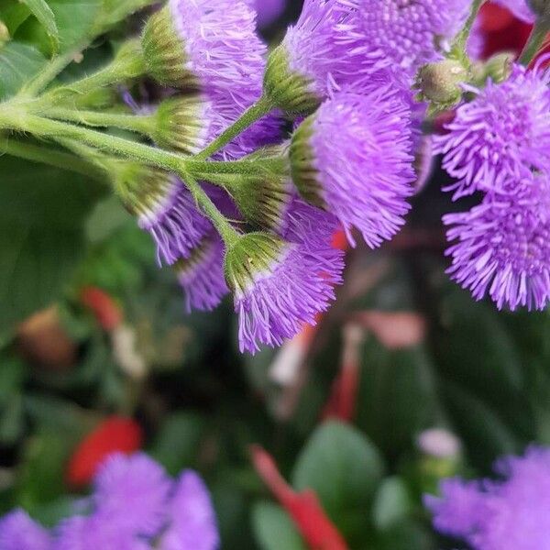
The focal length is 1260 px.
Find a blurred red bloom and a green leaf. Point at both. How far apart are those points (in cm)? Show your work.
Blurred red bloom: at (103, 447), depth: about 17.2 cm
Green leaf: at (340, 472), depth: about 17.1 cm
Offset in the image plane: about 3.2 cm
Depth offset = 17.2 - 17.1 = 0.1 cm
Distance = sqrt(offset in the image plane^2 + depth offset^2) = sqrt(3.2^2 + 0.1^2) = 3.2 cm
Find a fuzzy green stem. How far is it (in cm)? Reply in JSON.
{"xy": [104, 119], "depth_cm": 10.2}
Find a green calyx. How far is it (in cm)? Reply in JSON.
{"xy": [305, 164], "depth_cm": 9.4}
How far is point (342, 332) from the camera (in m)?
0.19
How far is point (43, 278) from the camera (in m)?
0.13
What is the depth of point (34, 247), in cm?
13.5
